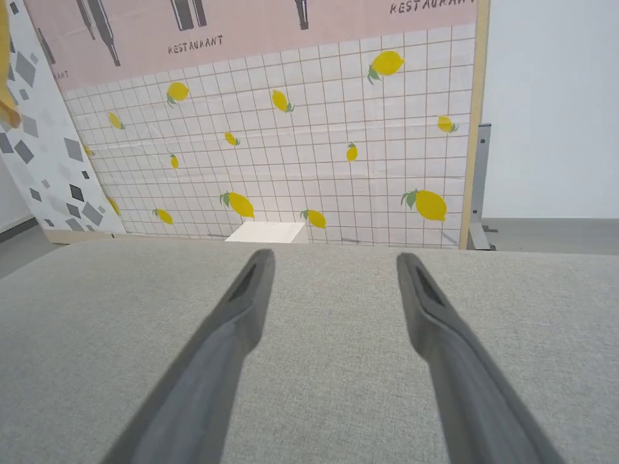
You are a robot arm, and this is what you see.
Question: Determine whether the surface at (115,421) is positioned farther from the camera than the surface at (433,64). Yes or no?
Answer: No

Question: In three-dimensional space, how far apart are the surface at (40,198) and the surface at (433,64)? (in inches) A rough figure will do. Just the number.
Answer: 63

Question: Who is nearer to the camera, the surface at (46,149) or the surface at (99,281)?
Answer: surface at (99,281)

